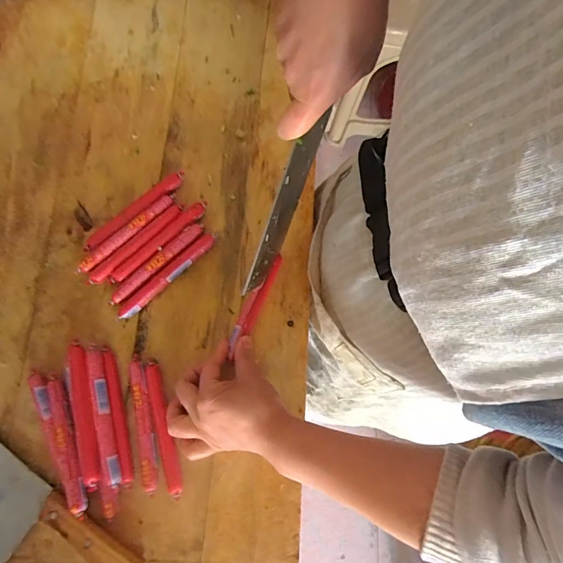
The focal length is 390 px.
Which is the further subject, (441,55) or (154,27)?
(154,27)

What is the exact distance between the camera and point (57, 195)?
487 mm

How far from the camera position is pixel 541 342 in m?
0.149

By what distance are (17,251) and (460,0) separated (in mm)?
494

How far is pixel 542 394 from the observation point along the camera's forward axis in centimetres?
15.7

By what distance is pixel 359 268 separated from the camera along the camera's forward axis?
1.127 feet

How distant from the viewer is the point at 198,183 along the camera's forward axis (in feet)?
1.633

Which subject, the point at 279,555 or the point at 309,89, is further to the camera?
the point at 279,555

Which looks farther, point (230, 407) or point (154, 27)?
point (154, 27)

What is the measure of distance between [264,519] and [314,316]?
0.227 m

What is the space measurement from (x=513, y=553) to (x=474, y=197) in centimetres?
21.0

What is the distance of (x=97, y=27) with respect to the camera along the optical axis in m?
0.565

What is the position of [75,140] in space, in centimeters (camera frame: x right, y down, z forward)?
(-26.6, -18.1, 51.6)

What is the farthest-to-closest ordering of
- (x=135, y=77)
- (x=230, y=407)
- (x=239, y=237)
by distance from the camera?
(x=135, y=77), (x=239, y=237), (x=230, y=407)

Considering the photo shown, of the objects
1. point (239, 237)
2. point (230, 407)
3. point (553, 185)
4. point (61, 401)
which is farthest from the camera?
point (239, 237)

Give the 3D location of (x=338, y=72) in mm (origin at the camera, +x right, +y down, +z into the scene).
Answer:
(42, -154, 298)

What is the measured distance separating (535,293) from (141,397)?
14.96 inches

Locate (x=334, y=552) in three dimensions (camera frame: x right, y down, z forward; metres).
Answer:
(0.158, 0.815, 1.128)

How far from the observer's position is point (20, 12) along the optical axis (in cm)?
56.8

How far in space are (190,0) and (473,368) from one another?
63.8cm

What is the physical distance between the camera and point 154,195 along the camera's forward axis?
47.6cm

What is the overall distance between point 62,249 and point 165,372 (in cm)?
19.8

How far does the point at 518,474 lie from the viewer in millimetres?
241
